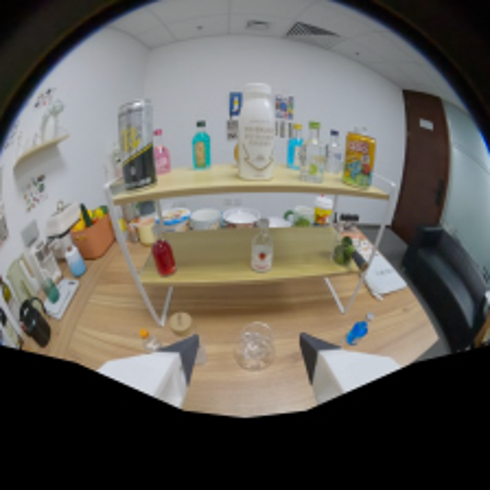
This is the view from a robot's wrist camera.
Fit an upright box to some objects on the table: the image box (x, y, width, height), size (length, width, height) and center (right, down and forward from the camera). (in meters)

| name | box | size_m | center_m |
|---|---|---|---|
| clear glass cup | [234, 322, 42, 48] | [0.082, 0.075, 0.076] | [0.020, 0.207, 0.342] |

